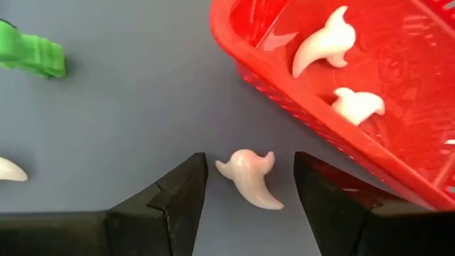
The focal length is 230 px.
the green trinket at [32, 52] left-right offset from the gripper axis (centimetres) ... left by 7.5
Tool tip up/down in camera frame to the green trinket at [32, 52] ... up
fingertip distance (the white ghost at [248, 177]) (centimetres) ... 0.5
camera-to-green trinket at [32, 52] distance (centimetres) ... 7.7
